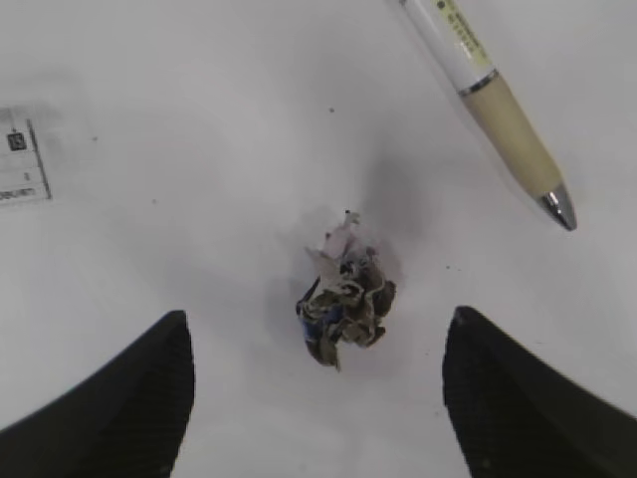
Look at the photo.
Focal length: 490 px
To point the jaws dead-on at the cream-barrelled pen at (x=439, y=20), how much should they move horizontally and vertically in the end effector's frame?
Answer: right by 3 centimeters and up by 7 centimeters
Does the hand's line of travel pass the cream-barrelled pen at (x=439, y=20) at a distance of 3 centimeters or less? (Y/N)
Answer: N
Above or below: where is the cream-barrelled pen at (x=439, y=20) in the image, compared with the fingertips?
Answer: above
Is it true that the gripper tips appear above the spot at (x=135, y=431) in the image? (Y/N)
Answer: Y
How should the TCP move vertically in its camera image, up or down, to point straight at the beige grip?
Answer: up
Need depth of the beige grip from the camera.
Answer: 14 centimeters
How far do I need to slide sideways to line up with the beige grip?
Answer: right by 5 centimeters
